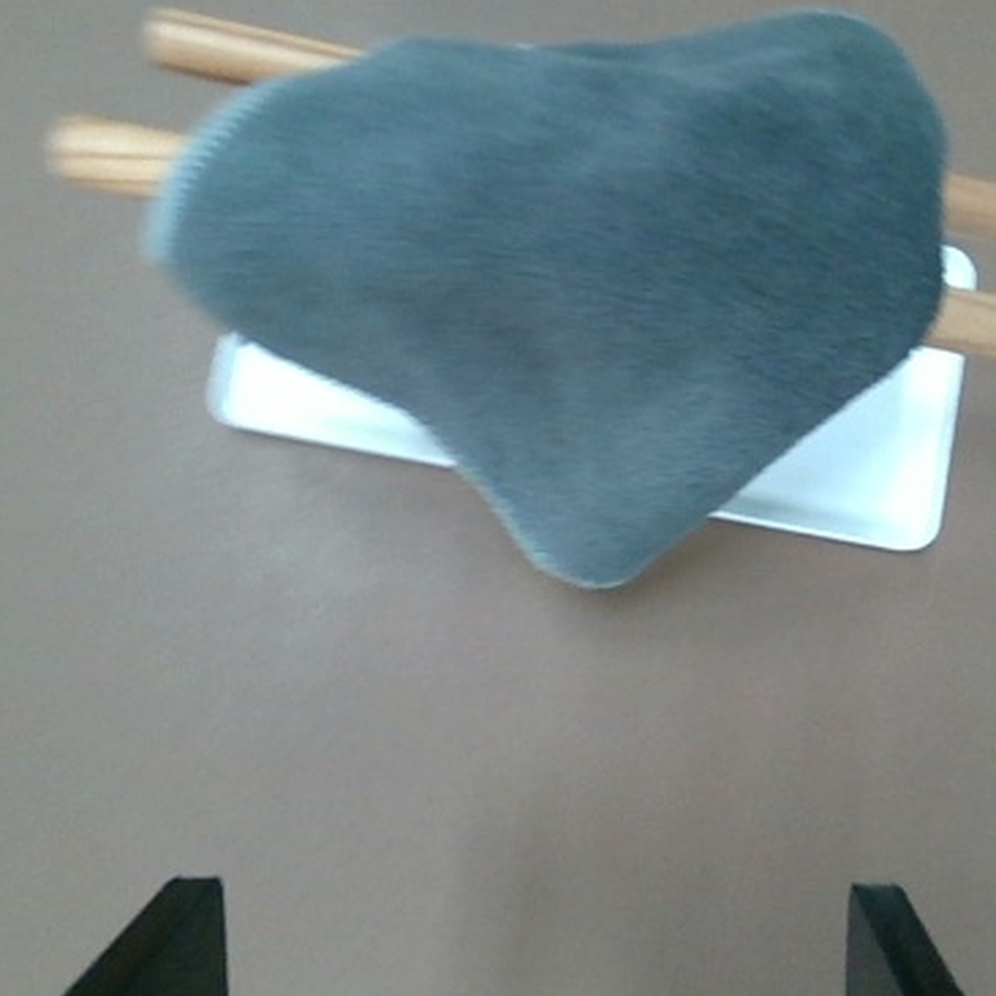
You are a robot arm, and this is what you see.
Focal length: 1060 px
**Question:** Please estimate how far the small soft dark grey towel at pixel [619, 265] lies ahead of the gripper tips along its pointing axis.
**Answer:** Roughly 2.6 centimetres.

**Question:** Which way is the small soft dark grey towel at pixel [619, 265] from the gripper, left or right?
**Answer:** Right, that's it.

